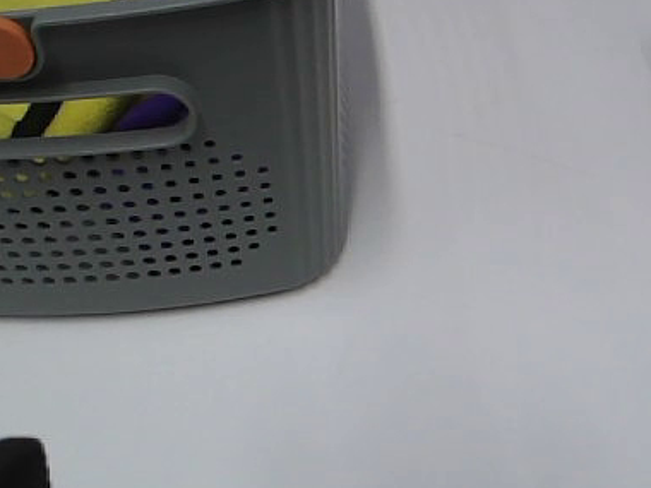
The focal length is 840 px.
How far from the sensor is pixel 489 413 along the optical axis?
387mm

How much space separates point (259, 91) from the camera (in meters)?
0.330

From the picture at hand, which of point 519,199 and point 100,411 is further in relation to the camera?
point 519,199

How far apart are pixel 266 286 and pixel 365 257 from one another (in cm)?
5.9

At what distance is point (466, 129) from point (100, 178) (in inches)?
9.57

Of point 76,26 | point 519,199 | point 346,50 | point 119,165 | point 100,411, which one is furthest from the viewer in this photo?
point 346,50

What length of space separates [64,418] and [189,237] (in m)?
0.104

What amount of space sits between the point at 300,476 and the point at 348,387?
0.163ft

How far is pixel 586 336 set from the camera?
16.19 inches

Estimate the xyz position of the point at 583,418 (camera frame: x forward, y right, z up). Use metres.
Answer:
(0.382, 0.119, -0.080)

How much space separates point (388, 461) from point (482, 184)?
0.600ft

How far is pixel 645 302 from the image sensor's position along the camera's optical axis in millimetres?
423

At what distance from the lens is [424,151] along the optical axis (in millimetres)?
508

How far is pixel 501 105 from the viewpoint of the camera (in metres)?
0.531

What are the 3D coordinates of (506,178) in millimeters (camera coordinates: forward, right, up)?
(487, 105, 38)

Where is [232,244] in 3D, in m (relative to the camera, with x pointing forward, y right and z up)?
(0.402, -0.044, 0.000)

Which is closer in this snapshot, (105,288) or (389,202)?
(105,288)

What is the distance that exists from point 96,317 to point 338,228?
13.2 centimetres

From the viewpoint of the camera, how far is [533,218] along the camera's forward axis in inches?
18.33

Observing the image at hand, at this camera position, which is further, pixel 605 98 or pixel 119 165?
pixel 605 98

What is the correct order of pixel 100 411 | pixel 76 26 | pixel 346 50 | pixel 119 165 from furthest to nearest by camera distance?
pixel 346 50, pixel 100 411, pixel 119 165, pixel 76 26

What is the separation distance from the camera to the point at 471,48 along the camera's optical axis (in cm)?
56.9

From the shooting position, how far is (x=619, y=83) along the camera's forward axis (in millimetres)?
537
